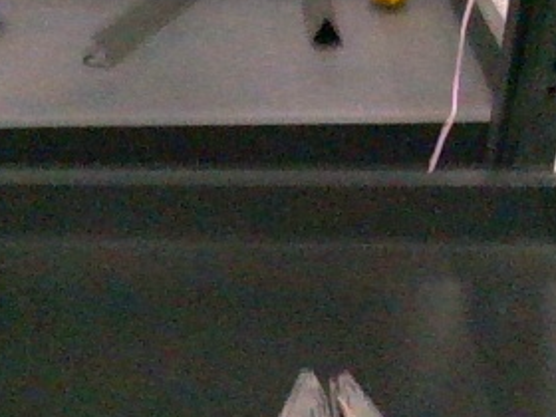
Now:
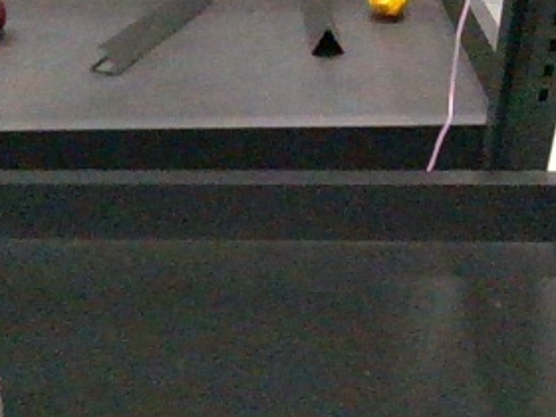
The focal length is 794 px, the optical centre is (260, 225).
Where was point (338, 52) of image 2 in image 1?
[337, 43]
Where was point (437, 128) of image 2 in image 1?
[440, 124]
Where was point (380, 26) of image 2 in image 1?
[380, 15]
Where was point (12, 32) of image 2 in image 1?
[2, 21]
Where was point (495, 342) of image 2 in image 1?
[502, 349]
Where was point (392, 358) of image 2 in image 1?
[395, 366]
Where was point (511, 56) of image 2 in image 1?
[519, 51]
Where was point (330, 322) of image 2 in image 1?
[331, 327]
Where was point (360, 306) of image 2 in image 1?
[362, 311]
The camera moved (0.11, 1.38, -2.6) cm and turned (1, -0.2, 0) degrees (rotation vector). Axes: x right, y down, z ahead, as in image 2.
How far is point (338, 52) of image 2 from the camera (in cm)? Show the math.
Same point in image 1: (337, 43)
Lens distortion: small
Corrected for the turn = (337, 43) rotated by (-1, 0.2, 0) degrees = (339, 57)
Disparity in y = 57 - 52 = 5 px, too small to triangulate
Estimated depth ≈ 120.7 cm
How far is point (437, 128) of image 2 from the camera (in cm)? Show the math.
Same point in image 1: (440, 124)
Lens distortion: small
Corrected for the turn = (440, 124) rotated by (-1, 0.2, 0) degrees = (443, 138)
Disparity in y = 138 - 128 = 10 px
Pixels from centre = 138 - 225 = -87 px
Depth = (focal length · move down - pixels from centre · move ahead) / disparity = (794 · 1.38 - (-87) · (-2.6)) / 10 = (1095.72 - 226.2) / 10 = 869.52 / 10 = 87.0 cm
